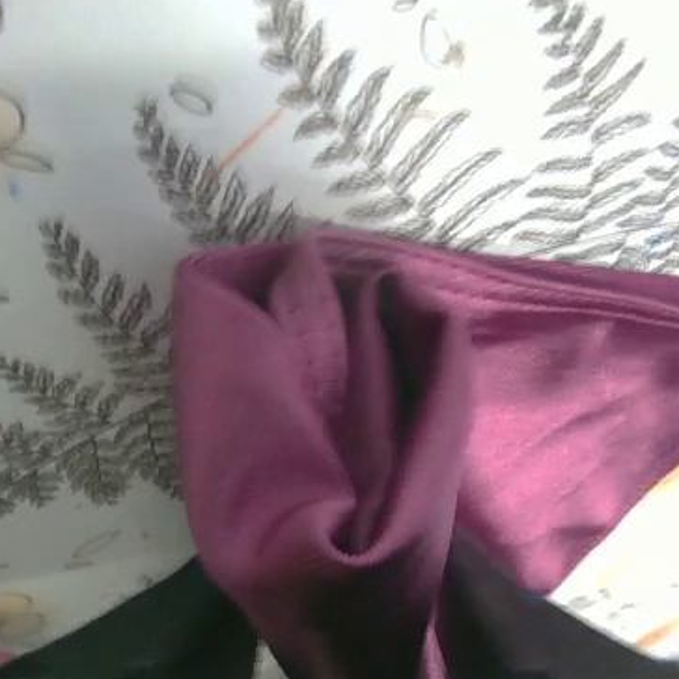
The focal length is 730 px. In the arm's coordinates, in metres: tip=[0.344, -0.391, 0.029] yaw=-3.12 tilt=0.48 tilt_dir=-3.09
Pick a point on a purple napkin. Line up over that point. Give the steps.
Purple napkin: pixel (387, 396)
Spot straight below the gripper: (326, 500)
Offset right in the picture: about 0.003 m
Offset up in the picture: about 0.046 m
Picture right, in the arm's axes = (cos(yaw), sin(yaw)) = (cos(-3.12), sin(-3.12)) = (-1.000, -0.022)
Picture up, in the arm's axes = (-sin(yaw), cos(yaw)) = (0.022, -1.000)
Move = offset right * picture right + offset up * picture up = 0.003 * (-1.000, -0.022) + 0.046 * (0.022, -1.000) = (-0.002, -0.046) m
Target = tip + move = (0.344, -0.391) + (-0.002, -0.046) = (0.342, -0.437) m
Length of the move = sqrt((-0.002)^2 + (-0.046)^2) = 0.046 m
Lined up before the move (within 0.02 m)? 0.046 >= 0.02, so no
